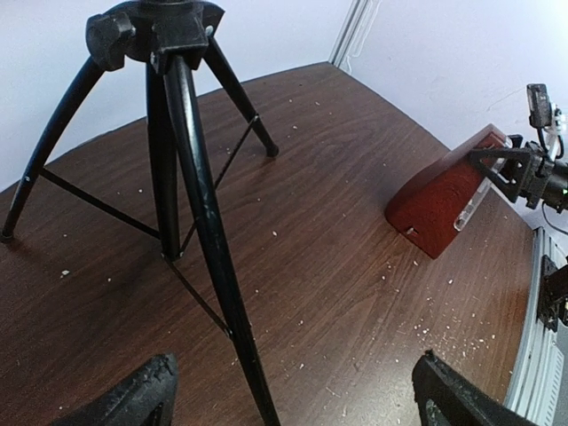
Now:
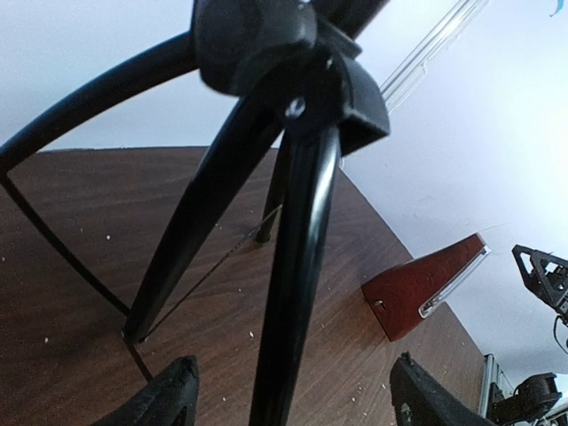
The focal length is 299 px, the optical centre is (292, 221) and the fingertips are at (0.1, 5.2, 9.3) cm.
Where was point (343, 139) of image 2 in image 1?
[188, 61]
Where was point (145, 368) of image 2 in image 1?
[185, 281]
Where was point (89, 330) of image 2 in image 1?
[140, 262]
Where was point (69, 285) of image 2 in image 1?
[118, 234]
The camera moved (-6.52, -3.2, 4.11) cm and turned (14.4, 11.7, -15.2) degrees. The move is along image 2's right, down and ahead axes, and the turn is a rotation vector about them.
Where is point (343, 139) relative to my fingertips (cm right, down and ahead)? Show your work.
Same point in image 1: (188, 61)
Lens distortion: noticeable, but triangulation still works here
With the camera's turn undone = (188, 61) rotated by (-14.4, -11.7, 15.2) degrees = (166, 111)
Shift in x = 166 − 343 = -177 px
Pixels from centre = 166 − 292 = -126 px
Depth = (focal length × move right − pixels from centre × move ahead) ÷ shift = (299 × (-6.52) − (-126) × 4.11) ÷ (-177) = (-1949.48 − (-517.86)) ÷ (-177) = -1431.62 ÷ (-177) = 8.1 cm
Right of the camera = (x − centre x) × depth ÷ focal length = (343 − 292) × 8.1 ÷ 299 = 1.4 cm
Down from the camera = (y − centre y) × depth ÷ focal length = (139 − 221) × 8.1 ÷ 299 = -2.2 cm
Offset = (right, down, depth) − fingertips = (1.4, -2.2, 8.1) − (0.1, 5.2, 9.3) = (1.3, -7.4, -1.2) cm
Between the fingers? no
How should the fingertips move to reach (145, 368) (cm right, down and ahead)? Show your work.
Same point in image 1: (185, 281)
Lens distortion: too large to triangulate
Estimated depth ≈ 20.7 cm
Right of the camera ≈ -12.2 cm
Down from the camera ≈ 12.2 cm
Offset = (right, down, depth) − fingertips = (-12.2, 12.2, 20.7) − (0.1, 5.2, 9.3) = (-12.3, 7.0, 11.4) cm
Between the fingers? no
